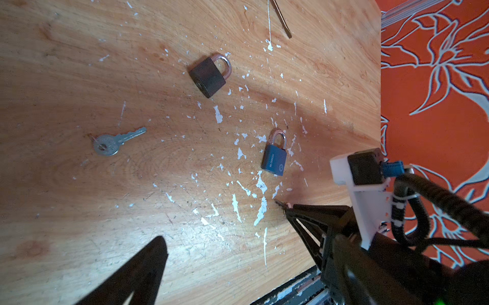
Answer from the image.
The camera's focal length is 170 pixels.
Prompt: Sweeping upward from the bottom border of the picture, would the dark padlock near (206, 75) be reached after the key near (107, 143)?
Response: yes

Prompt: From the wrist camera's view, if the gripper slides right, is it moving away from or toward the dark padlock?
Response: away from

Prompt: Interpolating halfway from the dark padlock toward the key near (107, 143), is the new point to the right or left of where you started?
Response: left

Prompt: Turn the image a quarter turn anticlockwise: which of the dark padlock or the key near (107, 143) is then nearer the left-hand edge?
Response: the dark padlock

